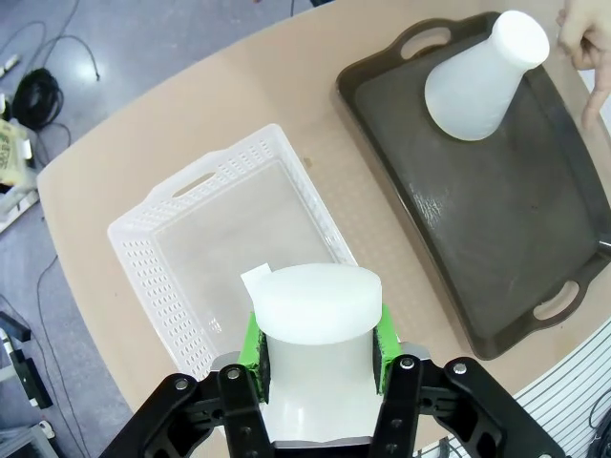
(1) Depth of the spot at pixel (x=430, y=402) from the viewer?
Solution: ~9.9 cm
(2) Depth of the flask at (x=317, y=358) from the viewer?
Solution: ~11.7 cm
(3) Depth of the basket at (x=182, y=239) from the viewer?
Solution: ~39.2 cm
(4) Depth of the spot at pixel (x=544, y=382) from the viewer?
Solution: ~52.7 cm
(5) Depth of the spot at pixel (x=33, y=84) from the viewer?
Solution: ~123.3 cm
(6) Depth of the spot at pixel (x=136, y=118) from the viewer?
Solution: ~39.5 cm
